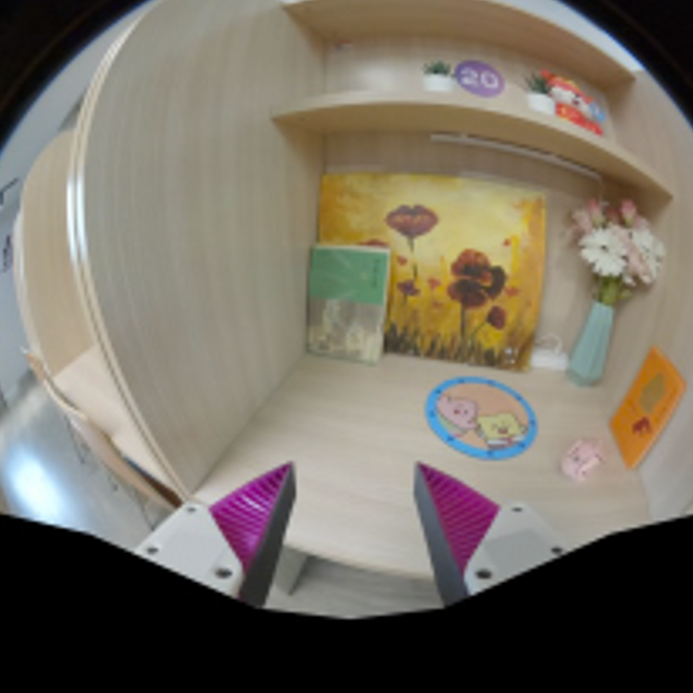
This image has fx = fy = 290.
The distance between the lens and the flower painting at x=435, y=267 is 57.4cm.
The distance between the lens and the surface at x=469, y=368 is 60.3cm.
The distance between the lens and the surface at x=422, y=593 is 78.4cm.
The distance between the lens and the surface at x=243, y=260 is 41.2cm.
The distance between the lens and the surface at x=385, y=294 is 59.3cm.
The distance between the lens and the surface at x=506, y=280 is 52.9cm.
